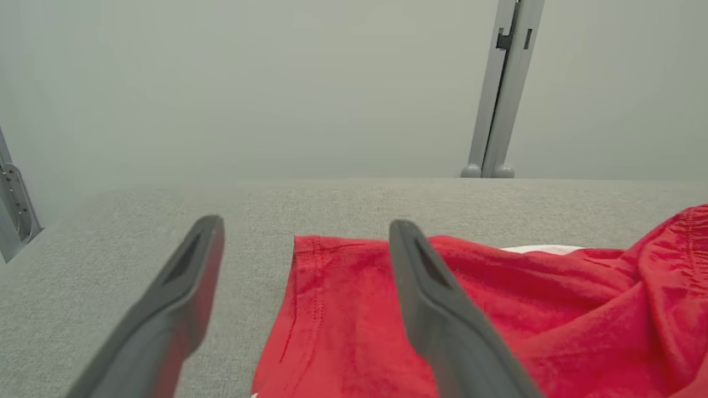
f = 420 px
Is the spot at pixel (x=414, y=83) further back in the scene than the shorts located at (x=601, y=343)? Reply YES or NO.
YES
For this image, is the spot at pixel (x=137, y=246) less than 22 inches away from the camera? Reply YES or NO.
YES
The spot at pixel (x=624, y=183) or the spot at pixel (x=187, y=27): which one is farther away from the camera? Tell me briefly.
Looks like the spot at pixel (x=187, y=27).
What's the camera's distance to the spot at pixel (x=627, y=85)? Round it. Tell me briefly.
33 inches from the camera.
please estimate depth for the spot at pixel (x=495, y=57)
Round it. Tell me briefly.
Roughly 32 inches from the viewpoint.
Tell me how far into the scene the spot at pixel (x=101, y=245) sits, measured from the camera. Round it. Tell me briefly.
Close to 14 inches.
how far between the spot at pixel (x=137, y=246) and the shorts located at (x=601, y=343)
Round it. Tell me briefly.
Roughly 14 inches in a straight line.
